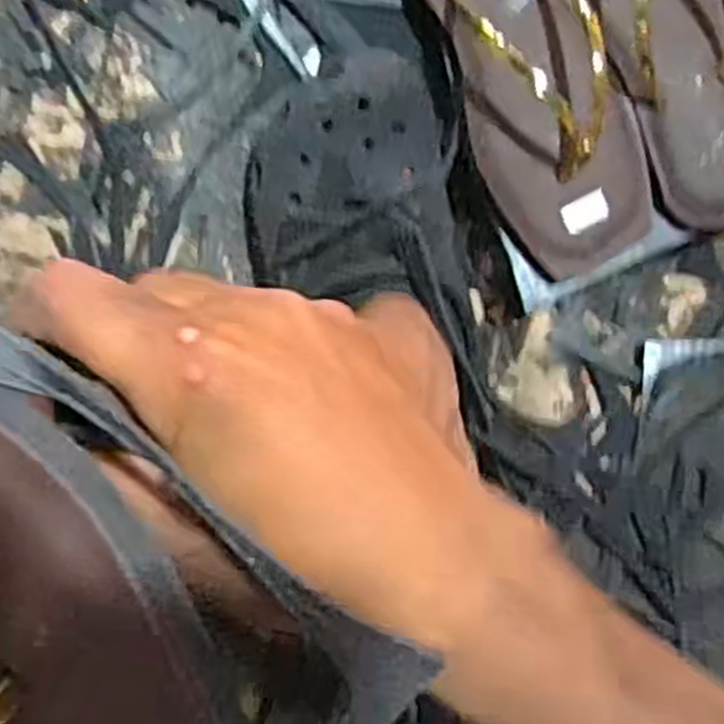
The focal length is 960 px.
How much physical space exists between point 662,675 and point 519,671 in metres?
0.042

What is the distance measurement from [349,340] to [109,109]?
31.9 centimetres

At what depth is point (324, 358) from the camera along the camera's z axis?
0.246 meters

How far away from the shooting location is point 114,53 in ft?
1.698

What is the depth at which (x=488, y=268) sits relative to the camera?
0.558m

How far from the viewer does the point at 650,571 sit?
57.7 centimetres

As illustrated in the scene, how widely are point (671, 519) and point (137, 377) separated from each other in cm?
43.4

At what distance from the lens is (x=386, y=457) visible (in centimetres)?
24.3

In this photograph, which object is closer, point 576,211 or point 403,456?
point 403,456

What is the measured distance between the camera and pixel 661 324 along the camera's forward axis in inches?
22.26

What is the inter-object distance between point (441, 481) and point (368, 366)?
1.45 inches

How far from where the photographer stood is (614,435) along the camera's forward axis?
0.566m

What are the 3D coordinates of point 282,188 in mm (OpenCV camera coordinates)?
(-41, -91, 499)

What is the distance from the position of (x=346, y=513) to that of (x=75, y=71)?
1.221ft

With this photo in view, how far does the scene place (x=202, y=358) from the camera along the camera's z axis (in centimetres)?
22.4

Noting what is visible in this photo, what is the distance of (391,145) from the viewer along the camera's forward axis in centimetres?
47.9

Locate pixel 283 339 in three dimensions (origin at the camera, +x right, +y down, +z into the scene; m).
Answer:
(-0.019, -0.006, 0.240)

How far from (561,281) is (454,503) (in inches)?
10.95

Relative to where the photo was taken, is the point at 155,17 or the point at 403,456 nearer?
the point at 403,456

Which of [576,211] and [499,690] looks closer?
[499,690]

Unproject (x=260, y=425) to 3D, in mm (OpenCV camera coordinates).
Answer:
(-24, 15, 230)
